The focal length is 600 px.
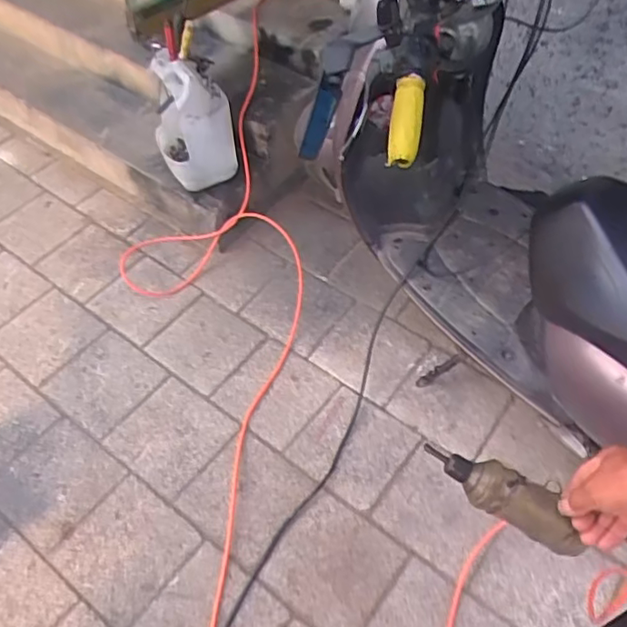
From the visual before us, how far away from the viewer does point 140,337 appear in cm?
161.1

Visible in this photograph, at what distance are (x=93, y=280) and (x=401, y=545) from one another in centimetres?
110.0

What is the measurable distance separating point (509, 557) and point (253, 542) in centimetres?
55.3

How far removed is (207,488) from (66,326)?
2.022ft

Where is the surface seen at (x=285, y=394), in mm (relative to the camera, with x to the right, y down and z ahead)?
(-70, 207, 1526)

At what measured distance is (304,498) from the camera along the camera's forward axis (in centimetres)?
135.4

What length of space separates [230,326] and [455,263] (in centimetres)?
61.6

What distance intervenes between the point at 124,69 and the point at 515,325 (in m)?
1.34

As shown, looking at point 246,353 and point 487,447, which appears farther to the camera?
point 246,353

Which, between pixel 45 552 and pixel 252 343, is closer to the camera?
pixel 45 552

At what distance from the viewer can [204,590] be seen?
1252 millimetres

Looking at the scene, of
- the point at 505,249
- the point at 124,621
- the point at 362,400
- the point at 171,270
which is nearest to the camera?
the point at 124,621

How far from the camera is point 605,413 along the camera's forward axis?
1007mm

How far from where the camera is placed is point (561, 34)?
1.45 meters

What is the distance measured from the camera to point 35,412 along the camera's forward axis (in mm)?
1488

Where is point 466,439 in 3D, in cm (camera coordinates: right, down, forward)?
(37.3, 30.6, 146.3)

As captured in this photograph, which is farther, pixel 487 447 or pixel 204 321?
pixel 204 321

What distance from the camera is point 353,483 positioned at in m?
1.39

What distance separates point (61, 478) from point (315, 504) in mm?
593

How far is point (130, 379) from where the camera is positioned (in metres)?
1.54

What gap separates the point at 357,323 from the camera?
163.2 cm

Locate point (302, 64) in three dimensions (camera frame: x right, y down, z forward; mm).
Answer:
(-32, -696, 1683)

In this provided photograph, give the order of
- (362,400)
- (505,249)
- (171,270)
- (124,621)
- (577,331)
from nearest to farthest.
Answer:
(577,331)
(124,621)
(505,249)
(362,400)
(171,270)
